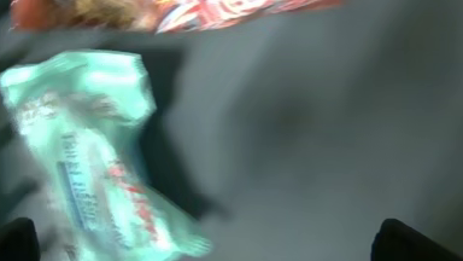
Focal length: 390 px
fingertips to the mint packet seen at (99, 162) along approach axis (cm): 6
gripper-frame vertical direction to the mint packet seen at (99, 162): down
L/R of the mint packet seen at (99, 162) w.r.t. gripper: left
